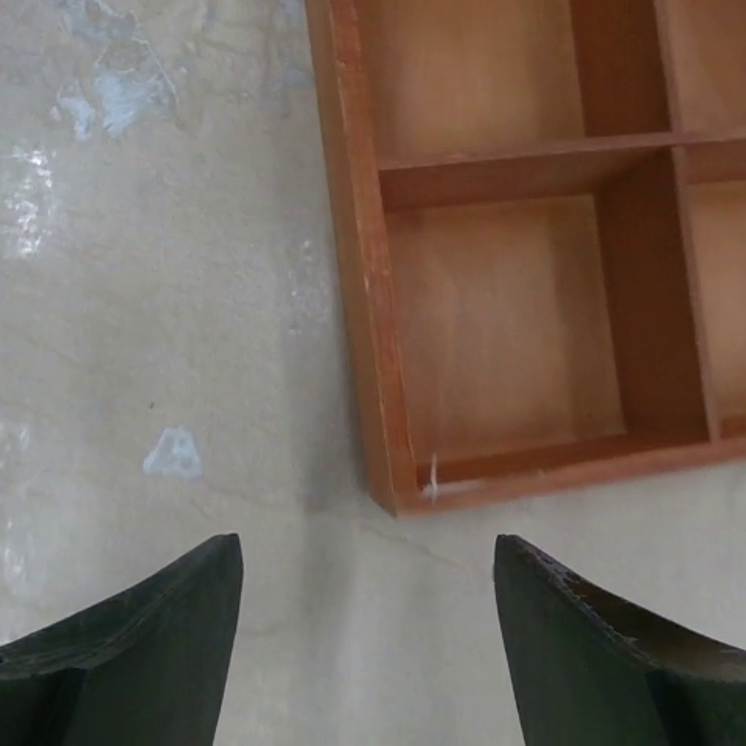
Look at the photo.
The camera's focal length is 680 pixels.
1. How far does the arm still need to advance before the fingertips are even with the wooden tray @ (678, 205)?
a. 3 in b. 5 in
a.
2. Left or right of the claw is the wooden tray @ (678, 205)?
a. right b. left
a.
